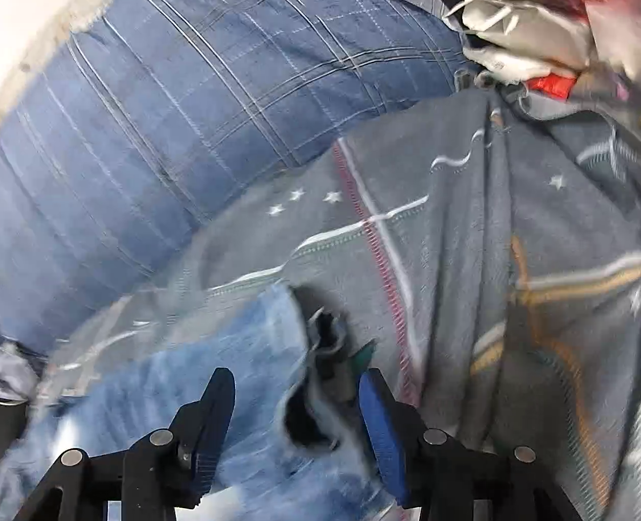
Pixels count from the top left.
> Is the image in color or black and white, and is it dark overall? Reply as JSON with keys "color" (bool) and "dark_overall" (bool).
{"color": true, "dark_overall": false}
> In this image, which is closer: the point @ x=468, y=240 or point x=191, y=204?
The point @ x=468, y=240
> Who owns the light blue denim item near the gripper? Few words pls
Can't tell from a photo.
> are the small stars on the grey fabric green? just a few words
No, they're white.
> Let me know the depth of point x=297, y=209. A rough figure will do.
0.33 m
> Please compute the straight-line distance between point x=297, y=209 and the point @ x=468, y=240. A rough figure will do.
0.18 m
